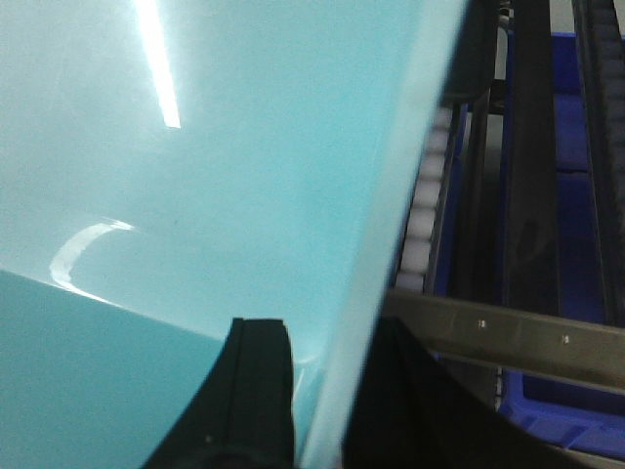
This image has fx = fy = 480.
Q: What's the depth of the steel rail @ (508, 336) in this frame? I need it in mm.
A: ~365 mm
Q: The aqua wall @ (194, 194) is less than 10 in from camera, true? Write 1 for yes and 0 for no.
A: 1
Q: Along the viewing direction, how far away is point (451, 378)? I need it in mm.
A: ~87 mm
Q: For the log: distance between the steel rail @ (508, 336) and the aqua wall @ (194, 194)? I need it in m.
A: ~0.270 m
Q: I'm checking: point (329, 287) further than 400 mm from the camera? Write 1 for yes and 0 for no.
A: 0
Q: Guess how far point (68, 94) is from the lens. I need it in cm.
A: ~21.1 cm
